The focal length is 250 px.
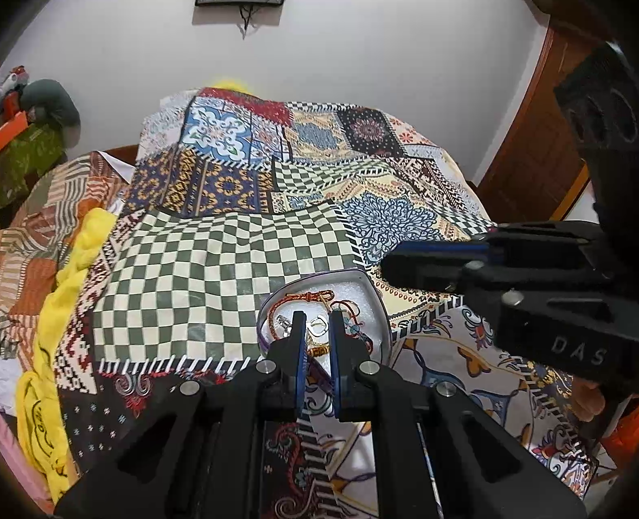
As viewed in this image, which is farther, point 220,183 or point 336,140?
point 336,140

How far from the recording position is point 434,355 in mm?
173

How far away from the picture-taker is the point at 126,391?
0.135m

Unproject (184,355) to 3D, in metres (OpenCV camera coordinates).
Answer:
(-0.102, 0.074, 0.159)

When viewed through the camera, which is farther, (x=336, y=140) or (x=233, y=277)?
(x=336, y=140)

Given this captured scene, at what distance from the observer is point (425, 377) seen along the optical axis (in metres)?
0.162

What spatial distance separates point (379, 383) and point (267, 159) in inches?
16.06

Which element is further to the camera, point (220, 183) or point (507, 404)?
point (220, 183)

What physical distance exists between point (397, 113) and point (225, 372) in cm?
160.7

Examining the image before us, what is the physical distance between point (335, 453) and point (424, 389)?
0.111 m

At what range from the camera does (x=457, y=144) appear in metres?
1.568

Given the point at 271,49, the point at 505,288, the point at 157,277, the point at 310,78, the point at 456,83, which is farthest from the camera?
the point at 456,83

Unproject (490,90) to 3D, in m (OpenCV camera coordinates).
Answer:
(1.264, -1.242, 1.191)

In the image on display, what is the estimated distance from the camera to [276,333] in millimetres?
164

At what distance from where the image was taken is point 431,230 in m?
0.280

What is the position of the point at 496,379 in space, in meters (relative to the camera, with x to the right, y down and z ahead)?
(0.149, 0.102, 0.152)

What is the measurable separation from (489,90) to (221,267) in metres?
2.080

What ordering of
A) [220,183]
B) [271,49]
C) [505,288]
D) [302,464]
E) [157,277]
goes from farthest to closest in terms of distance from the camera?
1. [271,49]
2. [220,183]
3. [157,277]
4. [302,464]
5. [505,288]

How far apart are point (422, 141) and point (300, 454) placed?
0.731 metres

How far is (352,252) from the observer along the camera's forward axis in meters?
0.254

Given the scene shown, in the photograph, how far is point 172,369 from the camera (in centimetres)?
15.1

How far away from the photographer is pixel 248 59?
871mm

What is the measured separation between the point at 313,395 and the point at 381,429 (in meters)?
0.128
